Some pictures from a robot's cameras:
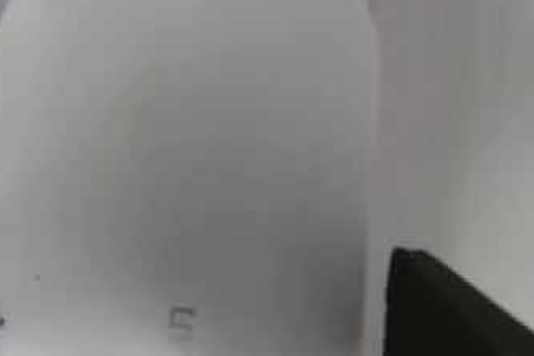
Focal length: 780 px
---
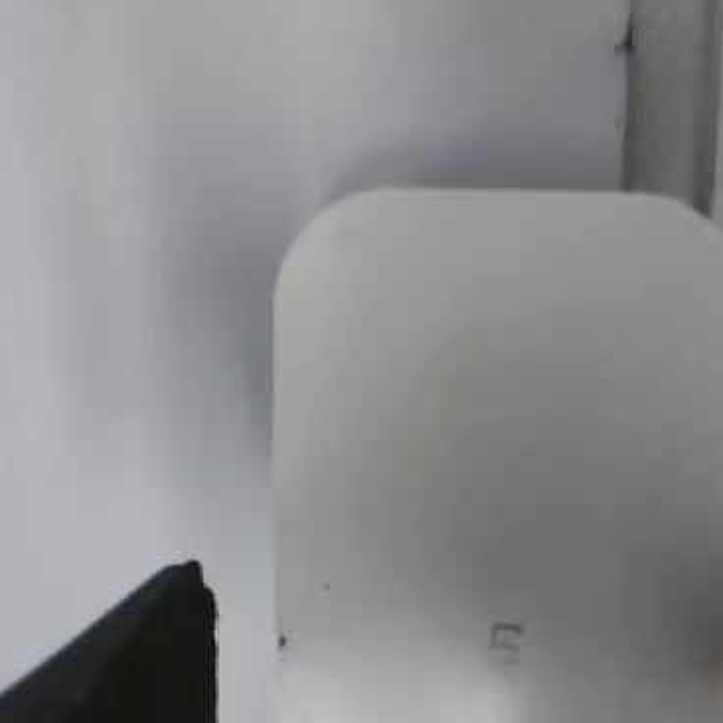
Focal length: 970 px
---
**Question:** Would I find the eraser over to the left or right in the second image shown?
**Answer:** right

